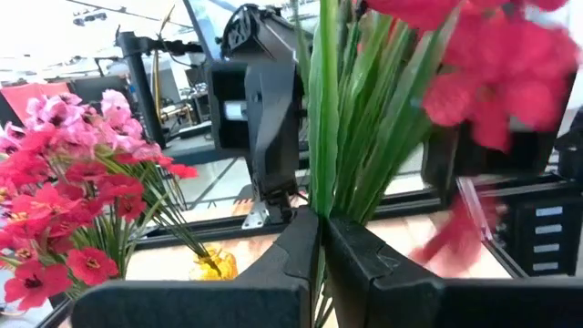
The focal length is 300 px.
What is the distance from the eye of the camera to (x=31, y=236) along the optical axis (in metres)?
0.216

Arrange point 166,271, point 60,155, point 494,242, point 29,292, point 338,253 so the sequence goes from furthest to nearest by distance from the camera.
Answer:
point 166,271 > point 494,242 > point 60,155 > point 29,292 > point 338,253

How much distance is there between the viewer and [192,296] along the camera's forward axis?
0.035 metres

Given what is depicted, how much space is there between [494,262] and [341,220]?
18.44 inches

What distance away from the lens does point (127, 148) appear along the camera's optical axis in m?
0.282

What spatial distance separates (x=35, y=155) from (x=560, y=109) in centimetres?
38.5

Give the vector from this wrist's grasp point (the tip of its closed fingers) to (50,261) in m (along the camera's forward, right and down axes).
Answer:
(0.112, -0.195, 0.053)

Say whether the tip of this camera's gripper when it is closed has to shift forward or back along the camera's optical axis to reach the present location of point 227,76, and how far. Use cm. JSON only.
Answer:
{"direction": "forward", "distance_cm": 6.9}

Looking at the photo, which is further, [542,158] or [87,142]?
[87,142]

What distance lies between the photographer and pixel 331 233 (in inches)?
3.42

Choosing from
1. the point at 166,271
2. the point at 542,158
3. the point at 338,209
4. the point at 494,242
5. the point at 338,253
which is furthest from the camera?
the point at 166,271

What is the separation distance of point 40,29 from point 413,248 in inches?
227.71

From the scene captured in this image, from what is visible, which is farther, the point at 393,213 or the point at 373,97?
the point at 393,213

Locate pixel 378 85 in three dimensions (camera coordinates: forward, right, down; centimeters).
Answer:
(10.5, 3.0, -2.9)

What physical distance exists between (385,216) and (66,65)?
5488mm

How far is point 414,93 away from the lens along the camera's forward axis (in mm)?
105

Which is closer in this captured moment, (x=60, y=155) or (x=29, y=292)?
(x=29, y=292)

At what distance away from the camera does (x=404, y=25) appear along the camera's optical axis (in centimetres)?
10.0

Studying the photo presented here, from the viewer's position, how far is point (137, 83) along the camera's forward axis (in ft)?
3.179

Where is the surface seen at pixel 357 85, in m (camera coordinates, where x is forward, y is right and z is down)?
(0.104, 0.022, -0.029)

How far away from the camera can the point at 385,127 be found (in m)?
0.106

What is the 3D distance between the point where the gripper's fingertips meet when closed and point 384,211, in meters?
0.538

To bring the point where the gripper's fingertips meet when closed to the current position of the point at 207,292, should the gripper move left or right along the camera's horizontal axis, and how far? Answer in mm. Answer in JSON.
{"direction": "left", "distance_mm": 20}

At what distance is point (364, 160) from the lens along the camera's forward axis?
0.108m

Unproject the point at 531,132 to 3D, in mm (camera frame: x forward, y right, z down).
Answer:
(140, 114, -16)

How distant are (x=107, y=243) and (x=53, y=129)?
123 millimetres

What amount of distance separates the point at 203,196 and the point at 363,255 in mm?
3420
